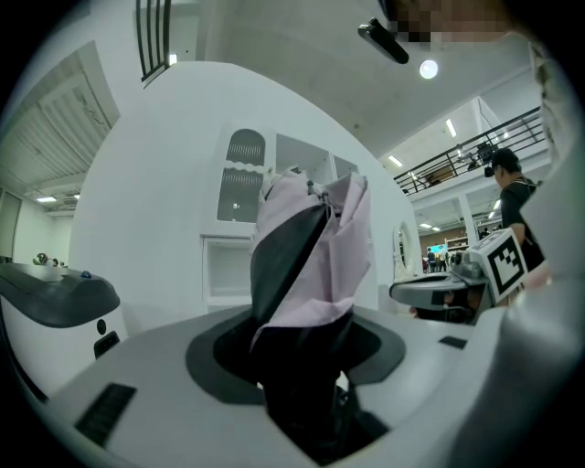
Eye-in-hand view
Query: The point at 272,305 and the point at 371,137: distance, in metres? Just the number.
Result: 5.935
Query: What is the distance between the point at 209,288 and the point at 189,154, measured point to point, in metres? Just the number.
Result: 0.609
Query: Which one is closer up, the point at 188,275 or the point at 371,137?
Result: point at 188,275
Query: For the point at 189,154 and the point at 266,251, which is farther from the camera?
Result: point at 189,154
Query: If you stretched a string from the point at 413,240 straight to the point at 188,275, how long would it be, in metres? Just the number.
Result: 2.440
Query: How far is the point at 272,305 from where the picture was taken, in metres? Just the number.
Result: 0.079
